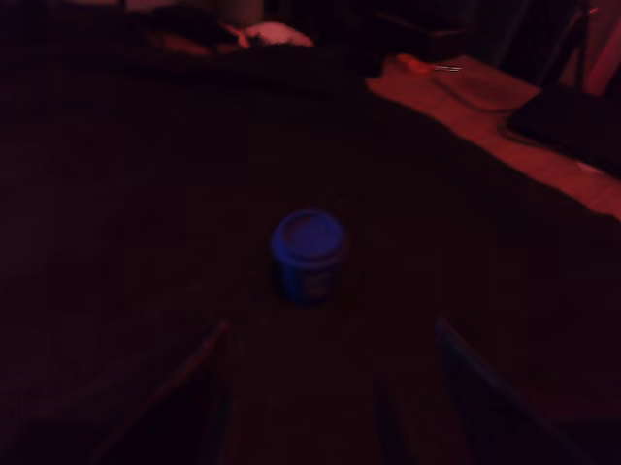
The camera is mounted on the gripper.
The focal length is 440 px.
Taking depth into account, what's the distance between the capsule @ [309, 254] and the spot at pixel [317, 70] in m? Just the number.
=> 0.301
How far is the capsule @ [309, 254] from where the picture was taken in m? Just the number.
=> 0.195
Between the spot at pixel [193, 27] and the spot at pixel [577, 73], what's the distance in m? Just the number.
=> 0.918
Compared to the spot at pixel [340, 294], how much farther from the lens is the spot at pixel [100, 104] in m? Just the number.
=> 0.097
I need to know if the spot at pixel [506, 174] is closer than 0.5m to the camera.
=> yes
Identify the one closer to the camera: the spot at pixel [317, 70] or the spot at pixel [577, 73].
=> spot at pixel [317, 70]
